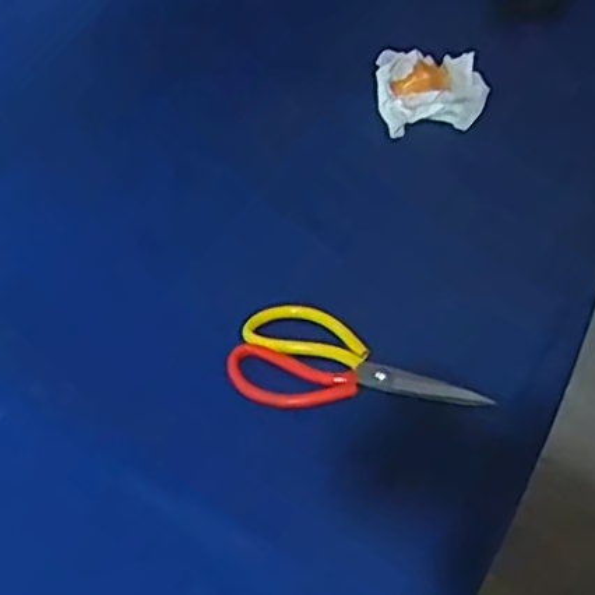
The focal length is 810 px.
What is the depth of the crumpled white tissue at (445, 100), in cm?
98.1
